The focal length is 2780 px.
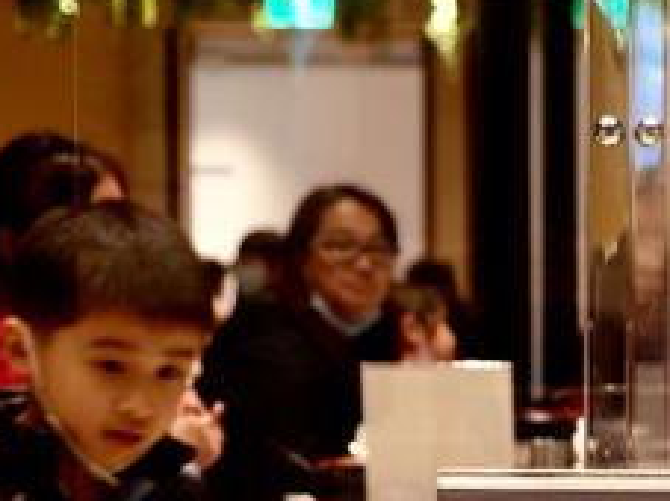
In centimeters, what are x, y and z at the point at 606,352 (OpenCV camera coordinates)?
(28, 11, 288)

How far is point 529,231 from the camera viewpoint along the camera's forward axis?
23.3 feet

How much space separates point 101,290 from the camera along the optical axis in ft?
11.9

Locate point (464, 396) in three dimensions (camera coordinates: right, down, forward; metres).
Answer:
(0.18, 0.20, 3.79)

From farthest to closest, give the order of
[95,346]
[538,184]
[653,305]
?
[538,184] → [95,346] → [653,305]

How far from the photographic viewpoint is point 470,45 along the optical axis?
4620mm

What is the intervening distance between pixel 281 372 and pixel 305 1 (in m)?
0.94

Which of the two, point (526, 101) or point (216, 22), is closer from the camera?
point (216, 22)

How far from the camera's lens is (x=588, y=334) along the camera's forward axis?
3070mm

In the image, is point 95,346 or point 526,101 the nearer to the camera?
point 95,346

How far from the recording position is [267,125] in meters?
5.11

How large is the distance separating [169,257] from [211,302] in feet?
2.03

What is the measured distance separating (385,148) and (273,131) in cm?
61

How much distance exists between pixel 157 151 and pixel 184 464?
0.90 meters

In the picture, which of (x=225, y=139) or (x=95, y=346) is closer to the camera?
(x=95, y=346)

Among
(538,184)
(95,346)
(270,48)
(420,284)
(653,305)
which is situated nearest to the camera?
(653,305)

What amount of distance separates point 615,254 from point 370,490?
1.14 m

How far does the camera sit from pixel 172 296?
143 inches

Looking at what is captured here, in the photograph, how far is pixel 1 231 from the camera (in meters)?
5.06

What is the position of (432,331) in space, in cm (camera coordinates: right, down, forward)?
(19, 16, 543)

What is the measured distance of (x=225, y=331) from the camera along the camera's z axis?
14.8ft

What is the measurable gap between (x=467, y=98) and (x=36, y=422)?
8.49 feet

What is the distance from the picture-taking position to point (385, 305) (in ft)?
18.2
